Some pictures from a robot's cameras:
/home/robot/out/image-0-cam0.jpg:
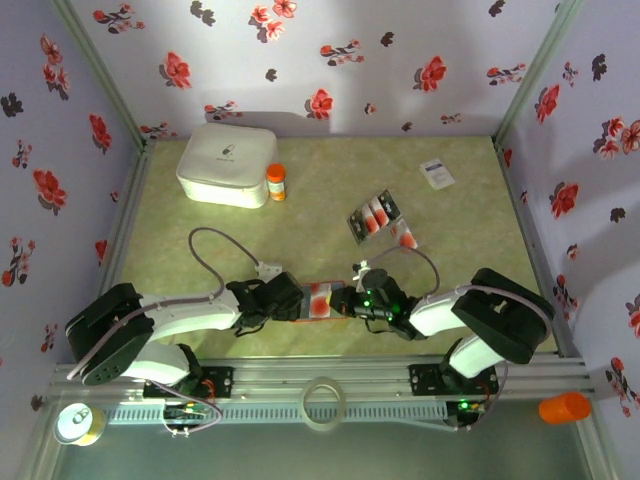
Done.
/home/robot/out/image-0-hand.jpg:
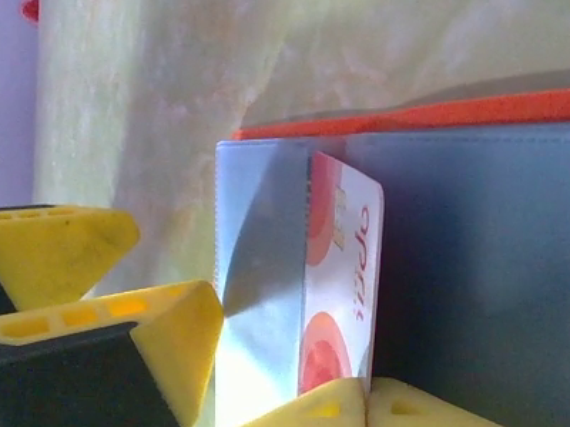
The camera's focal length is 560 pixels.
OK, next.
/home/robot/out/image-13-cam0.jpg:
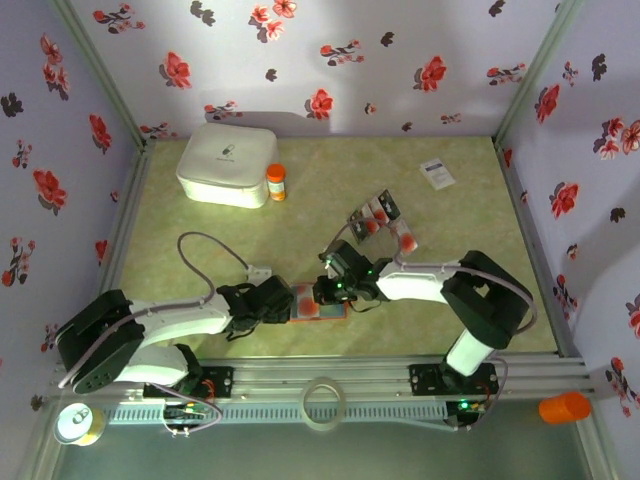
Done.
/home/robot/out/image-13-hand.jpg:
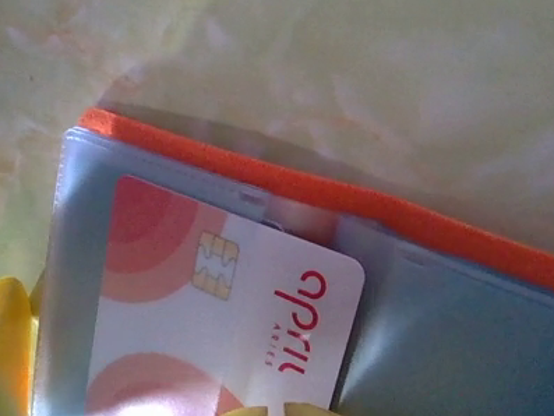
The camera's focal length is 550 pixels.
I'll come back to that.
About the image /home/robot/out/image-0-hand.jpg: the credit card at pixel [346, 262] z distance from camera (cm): 11.0
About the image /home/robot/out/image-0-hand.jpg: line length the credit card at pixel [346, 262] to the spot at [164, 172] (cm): 15.1
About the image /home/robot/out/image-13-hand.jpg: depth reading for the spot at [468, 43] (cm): 8.3
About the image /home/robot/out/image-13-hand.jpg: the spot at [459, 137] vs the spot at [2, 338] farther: spot at [2, 338]
